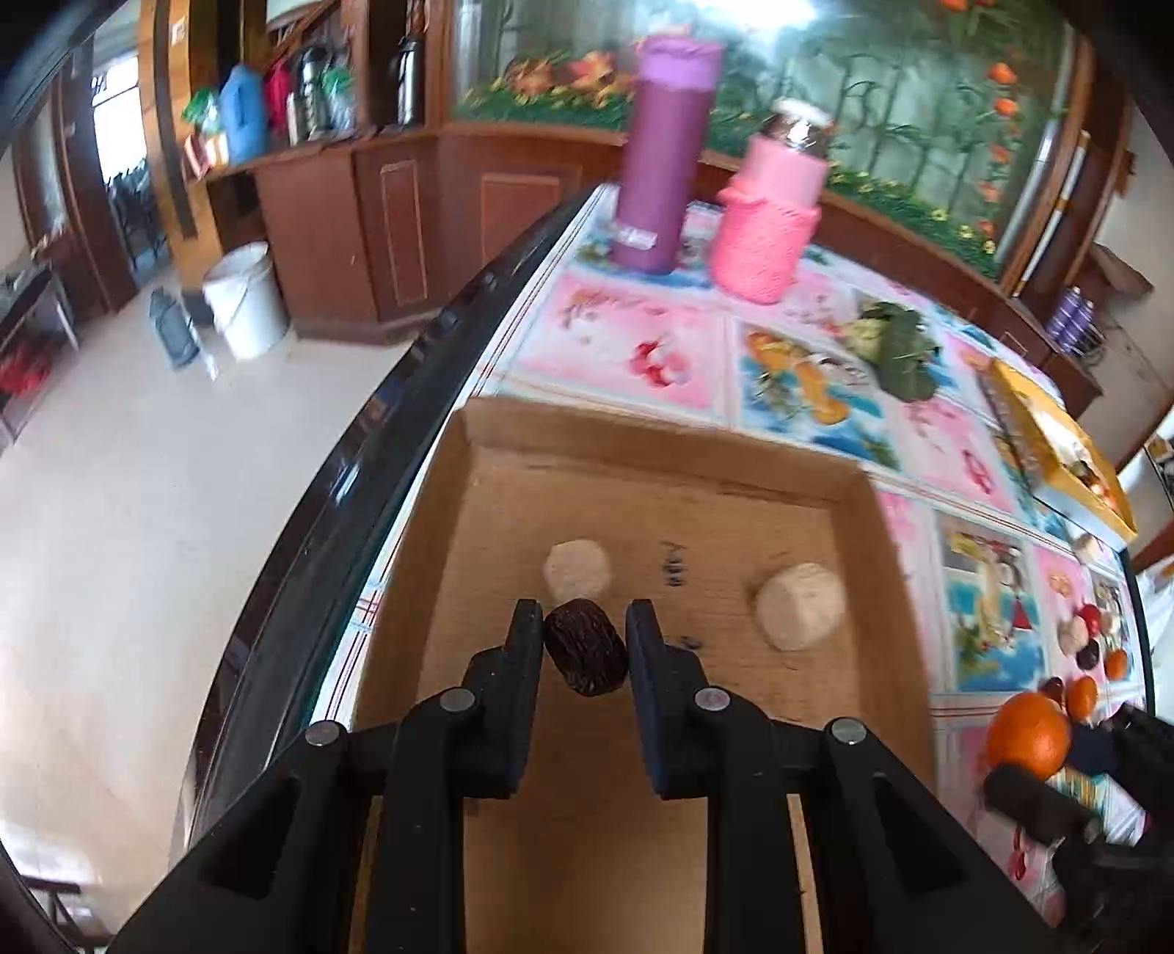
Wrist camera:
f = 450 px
[request] Tap the pink-covered jar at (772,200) on its side nearest the dark brown wrinkly fruit at (580,637). Does it scoot left or right as the camera sees it?
[reply] Right.
[request] Suppose the pink-covered jar gets nudged to the left in the picture; would it end up more centred?
[reply] Yes.
[request] Suppose a cable pulls the dark brown wrinkly fruit at (580,637) and the pink-covered jar toward the lens at the same speed. Does the pink-covered jar arrive first?
[reply] No.
[request] If each object's y is its pixel distance from the top edge of the image, which is nearer zero, the pink-covered jar or the dark brown wrinkly fruit at (580,637)?
[reply] The pink-covered jar.
